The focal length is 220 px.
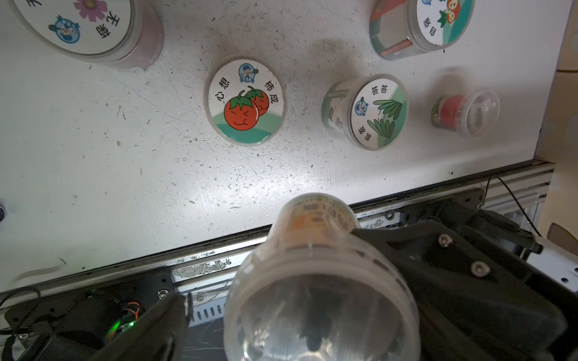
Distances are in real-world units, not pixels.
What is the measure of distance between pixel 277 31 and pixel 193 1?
0.326 ft

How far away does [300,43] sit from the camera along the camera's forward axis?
0.967 feet

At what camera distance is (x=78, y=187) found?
0.937ft

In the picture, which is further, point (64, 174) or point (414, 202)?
point (414, 202)

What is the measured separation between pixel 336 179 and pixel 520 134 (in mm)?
408

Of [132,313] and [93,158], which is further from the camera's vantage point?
[132,313]

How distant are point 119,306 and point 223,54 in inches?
14.05

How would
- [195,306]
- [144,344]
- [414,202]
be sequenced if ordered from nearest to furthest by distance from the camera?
[144,344], [195,306], [414,202]

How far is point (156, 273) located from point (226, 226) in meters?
0.115

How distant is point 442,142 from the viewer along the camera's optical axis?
15.73 inches

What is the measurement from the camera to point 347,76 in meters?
0.323

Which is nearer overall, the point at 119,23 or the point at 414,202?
the point at 119,23

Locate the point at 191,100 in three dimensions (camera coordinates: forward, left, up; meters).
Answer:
(0.286, 0.124, 0.096)

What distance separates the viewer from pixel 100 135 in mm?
275

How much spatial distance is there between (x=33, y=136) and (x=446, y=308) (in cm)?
40.7

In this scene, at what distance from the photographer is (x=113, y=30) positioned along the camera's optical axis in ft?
0.597

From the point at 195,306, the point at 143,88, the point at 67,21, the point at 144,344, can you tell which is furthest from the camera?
the point at 195,306

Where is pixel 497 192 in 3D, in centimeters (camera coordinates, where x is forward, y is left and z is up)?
(47.0, -45.1, -2.3)

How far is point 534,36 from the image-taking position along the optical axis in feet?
1.245

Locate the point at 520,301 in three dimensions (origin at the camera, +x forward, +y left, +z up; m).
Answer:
(0.085, -0.090, -0.044)

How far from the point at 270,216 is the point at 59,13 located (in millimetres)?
295

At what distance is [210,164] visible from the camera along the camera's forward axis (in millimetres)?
315

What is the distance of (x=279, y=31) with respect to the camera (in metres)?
0.285
